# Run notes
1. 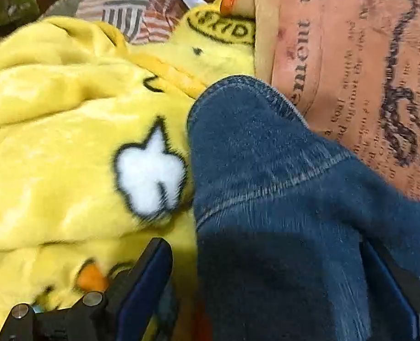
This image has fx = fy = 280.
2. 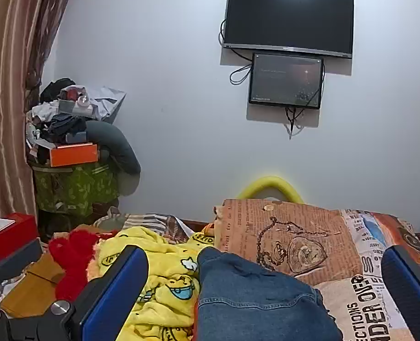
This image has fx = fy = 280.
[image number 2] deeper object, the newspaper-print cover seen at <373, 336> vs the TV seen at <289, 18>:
The TV
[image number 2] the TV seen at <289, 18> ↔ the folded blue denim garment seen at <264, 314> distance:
145.8 cm
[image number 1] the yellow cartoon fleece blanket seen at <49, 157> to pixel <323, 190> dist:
14.1 cm
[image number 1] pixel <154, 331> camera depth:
10.9 cm
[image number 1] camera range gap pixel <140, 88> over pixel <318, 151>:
7.4 cm
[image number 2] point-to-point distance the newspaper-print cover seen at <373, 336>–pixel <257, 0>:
160.6 cm
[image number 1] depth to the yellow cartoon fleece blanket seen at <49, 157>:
14.1 cm
